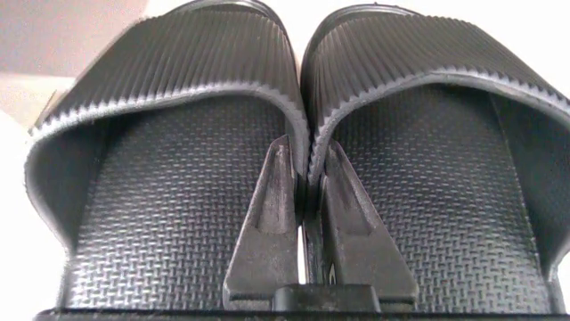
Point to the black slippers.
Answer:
(178, 178)

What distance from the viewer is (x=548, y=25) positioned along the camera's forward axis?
1.076 feet

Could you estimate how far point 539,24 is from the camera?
0.33 metres

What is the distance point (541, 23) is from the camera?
0.33m

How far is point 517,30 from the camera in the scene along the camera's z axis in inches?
13.12

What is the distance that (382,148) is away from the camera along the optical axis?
13.9cm

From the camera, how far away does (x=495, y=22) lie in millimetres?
327

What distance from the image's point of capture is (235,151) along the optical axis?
0.14 metres

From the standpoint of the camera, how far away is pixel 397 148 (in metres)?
0.14
